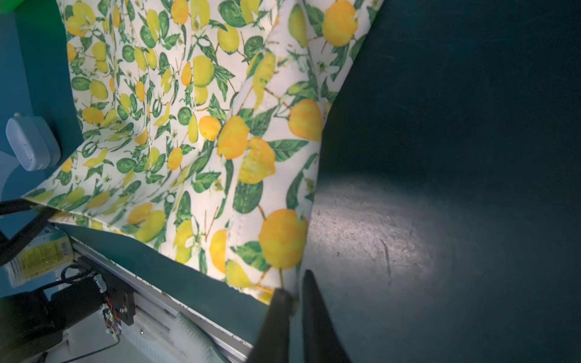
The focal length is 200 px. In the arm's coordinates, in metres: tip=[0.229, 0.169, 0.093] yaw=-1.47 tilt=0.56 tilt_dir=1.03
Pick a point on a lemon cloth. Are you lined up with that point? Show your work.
Lemon cloth: pixel (206, 85)
Going straight down, the gripper lands at: (336, 227)
Offset right in the image ≈ -0.116 m
Offset up in the image ≈ 0.112 m
Image right, in the arm's axes = (cos(yaw), sin(yaw)) = (cos(-1.47), sin(-1.47)) = (0.101, -0.995)
Image up, in the arm's axes = (-sin(yaw), cos(yaw)) = (0.995, 0.101)
Move = offset right × image right + offset up × image up = -0.116 × (0.101, -0.995) + 0.112 × (0.995, 0.101) = (0.100, 0.127) m
Goal = tip + move = (0.229, 0.169) + (0.100, 0.127) = (0.329, 0.296) m
Length of the move = √(0.100² + 0.127²) = 0.162 m
Lined up (within 0.02 m)? 0.162 ≥ 0.02, so no
